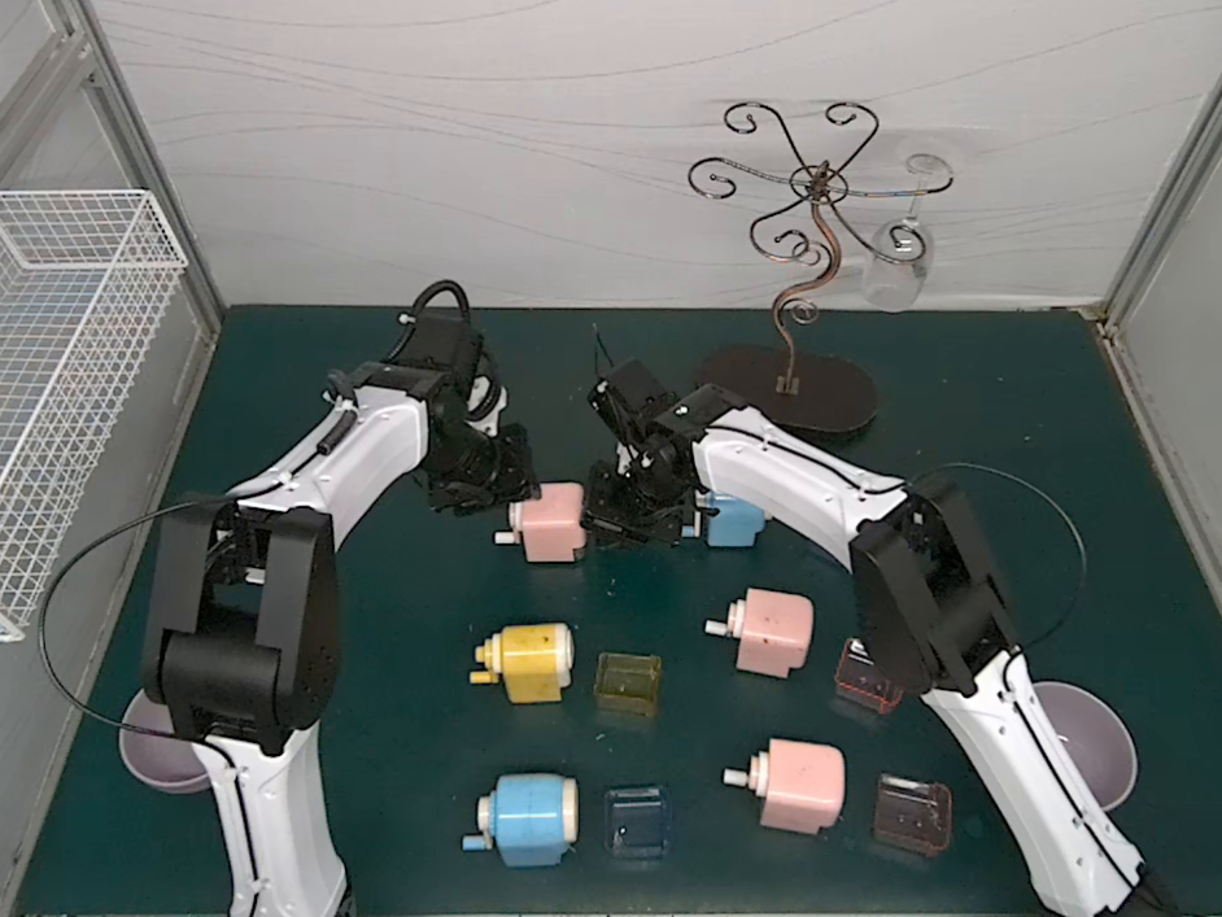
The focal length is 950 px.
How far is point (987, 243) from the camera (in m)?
1.19
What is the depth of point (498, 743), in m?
0.89
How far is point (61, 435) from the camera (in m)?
0.65
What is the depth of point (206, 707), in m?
0.53
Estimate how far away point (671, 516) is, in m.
0.95
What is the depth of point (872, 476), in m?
0.68
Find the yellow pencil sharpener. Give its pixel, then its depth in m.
(533, 663), 0.856 m
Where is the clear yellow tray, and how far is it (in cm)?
(629, 686), 91.6 cm
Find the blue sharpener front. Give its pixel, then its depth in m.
(531, 819), 0.759 m
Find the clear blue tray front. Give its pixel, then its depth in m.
(638, 828), 0.835 m
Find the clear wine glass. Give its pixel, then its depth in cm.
(891, 279), 102.8 cm
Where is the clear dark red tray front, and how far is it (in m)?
(913, 816), 0.834 m
